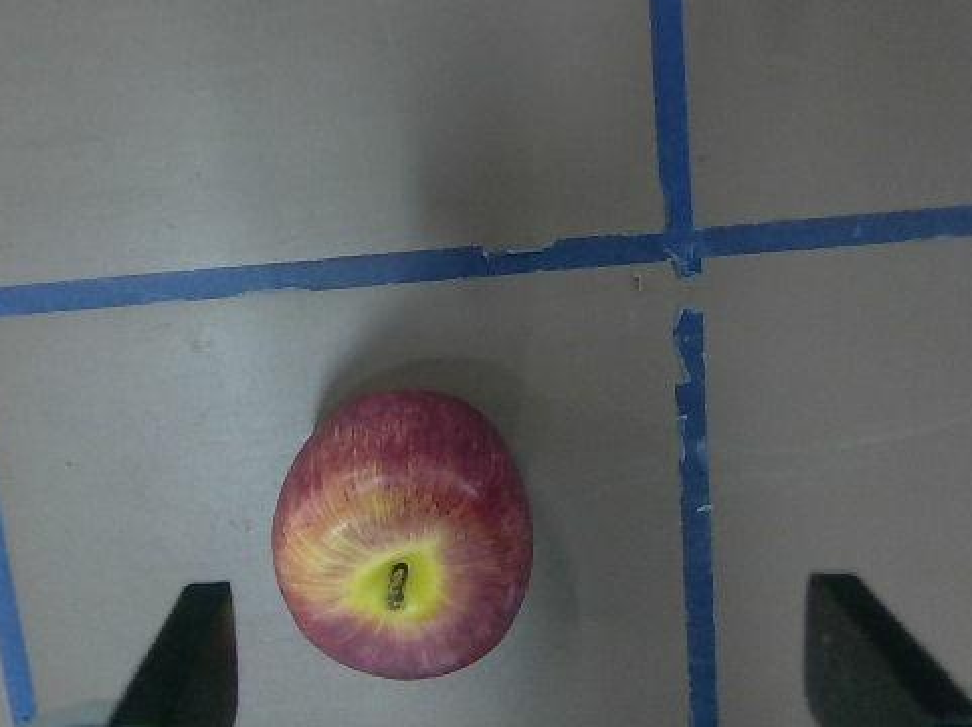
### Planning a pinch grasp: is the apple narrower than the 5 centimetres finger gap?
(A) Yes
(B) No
(B)

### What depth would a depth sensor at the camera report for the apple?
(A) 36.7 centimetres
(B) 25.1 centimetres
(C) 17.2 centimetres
(B)

